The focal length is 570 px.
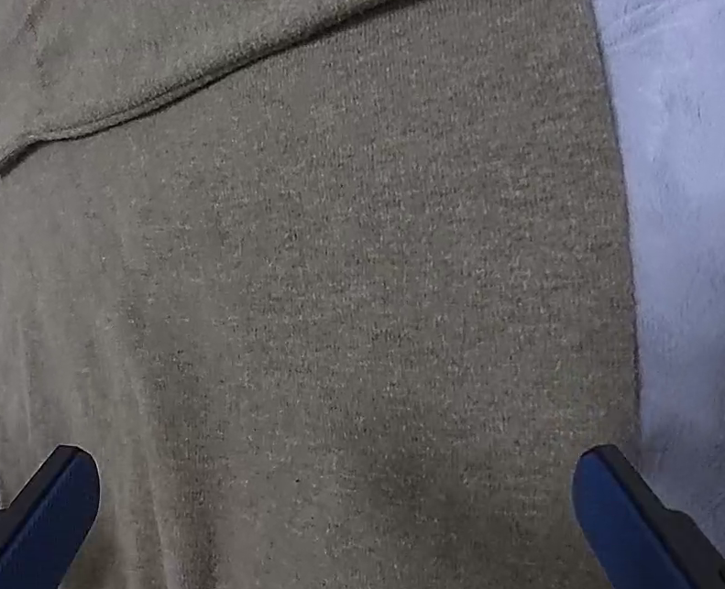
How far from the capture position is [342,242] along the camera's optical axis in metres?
0.190

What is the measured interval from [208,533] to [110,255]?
13.4cm

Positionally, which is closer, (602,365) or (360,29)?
(602,365)

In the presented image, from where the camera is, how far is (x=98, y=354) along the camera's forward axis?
256 mm

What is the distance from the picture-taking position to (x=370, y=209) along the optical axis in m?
0.184

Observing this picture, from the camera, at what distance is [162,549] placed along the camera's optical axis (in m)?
0.230

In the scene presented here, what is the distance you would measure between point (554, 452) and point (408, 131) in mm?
109

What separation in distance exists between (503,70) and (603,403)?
102 mm

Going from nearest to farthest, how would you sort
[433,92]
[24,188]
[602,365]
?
[602,365], [433,92], [24,188]

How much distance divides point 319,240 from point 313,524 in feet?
0.339

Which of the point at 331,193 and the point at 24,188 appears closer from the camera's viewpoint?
the point at 331,193

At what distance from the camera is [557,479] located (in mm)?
155

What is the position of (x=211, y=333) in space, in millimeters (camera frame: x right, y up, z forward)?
(-60, -16, 219)

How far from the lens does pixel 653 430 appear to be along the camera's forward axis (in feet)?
0.467

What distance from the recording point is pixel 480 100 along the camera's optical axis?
6.46 inches

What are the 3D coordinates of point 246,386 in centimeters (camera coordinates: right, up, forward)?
(-4.4, -3.5, 21.2)

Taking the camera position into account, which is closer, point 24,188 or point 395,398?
point 395,398

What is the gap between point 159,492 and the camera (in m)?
0.228

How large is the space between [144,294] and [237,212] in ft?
0.208

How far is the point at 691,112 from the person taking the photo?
135 millimetres

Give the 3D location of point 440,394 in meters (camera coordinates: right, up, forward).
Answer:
(0.025, -0.031, 0.176)

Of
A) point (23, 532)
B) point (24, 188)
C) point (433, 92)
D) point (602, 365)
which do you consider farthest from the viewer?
point (24, 188)

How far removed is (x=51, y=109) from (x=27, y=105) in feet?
0.098
